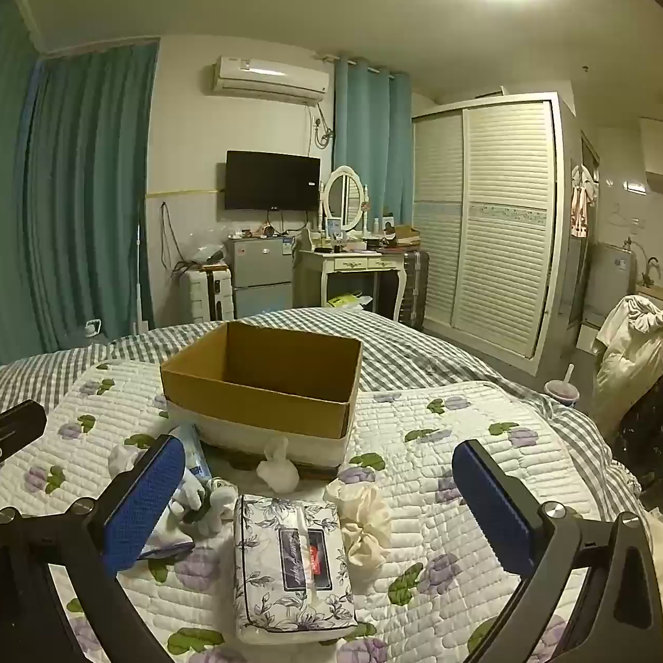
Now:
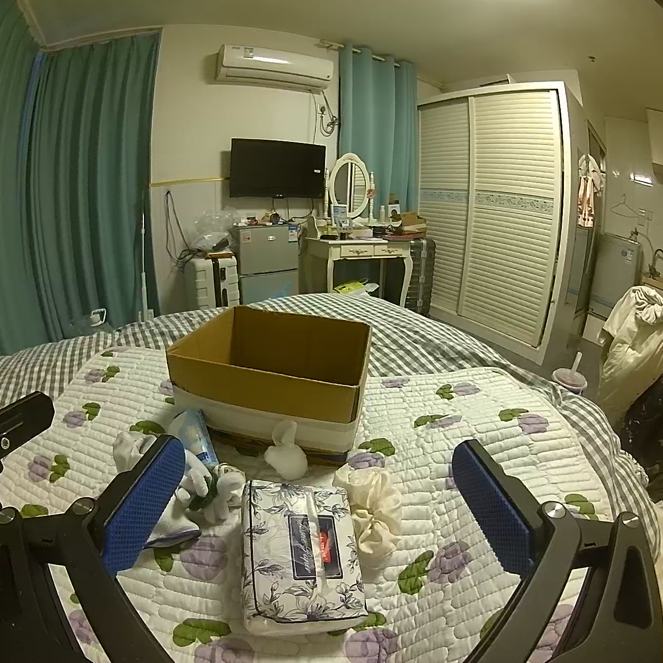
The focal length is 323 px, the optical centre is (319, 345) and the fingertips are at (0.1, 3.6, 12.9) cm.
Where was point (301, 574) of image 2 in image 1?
[291, 585]
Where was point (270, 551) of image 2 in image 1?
[261, 563]
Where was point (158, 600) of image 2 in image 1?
[153, 610]
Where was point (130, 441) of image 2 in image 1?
[125, 454]
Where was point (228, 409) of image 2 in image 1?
[221, 424]
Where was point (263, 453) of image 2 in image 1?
[255, 467]
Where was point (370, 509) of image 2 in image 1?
[360, 523]
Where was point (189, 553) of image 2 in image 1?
[183, 564]
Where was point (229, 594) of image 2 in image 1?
[222, 604]
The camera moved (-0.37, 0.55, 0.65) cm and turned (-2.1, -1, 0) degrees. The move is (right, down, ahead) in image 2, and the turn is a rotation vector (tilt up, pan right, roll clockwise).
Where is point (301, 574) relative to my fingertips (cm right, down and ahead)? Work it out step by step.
In image 1: (291, 585)
Lens distortion: too large to triangulate
Depth by eye ≈ 17.2 cm
Right of the camera ≈ -1.2 cm
Down from the camera ≈ 15.0 cm
From the fingertips = (right, down, depth) − fingertips = (-1.2, 15.0, 17.2) − (0.1, 3.6, 12.9) = (-1.3, 11.4, 4.3) cm
Between the fingers? no
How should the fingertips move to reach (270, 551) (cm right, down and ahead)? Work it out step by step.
In image 1: (261, 563)
Lens distortion: too large to triangulate
Depth by eye ≈ 18.3 cm
Right of the camera ≈ -3.3 cm
Down from the camera ≈ 13.8 cm
From the fingertips = (right, down, depth) − fingertips = (-3.3, 13.8, 18.3) − (0.1, 3.6, 12.9) = (-3.4, 10.2, 5.4) cm
Between the fingers? no
